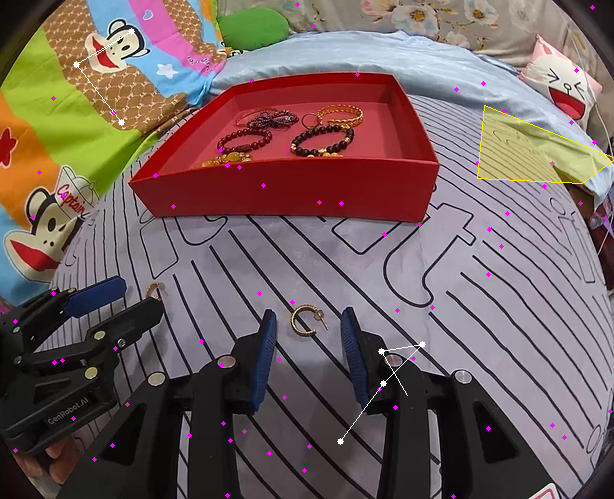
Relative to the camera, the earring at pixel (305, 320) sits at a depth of 130 millimetres.
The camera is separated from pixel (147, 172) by 178 millimetres.
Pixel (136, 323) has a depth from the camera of 107 millimetres.
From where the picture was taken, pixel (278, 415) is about 103 millimetres away.
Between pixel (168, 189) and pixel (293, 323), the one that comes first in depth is pixel (293, 323).
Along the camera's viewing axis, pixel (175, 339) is 132 millimetres out.
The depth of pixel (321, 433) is 95 millimetres.
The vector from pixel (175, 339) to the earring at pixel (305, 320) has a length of 88 millimetres.
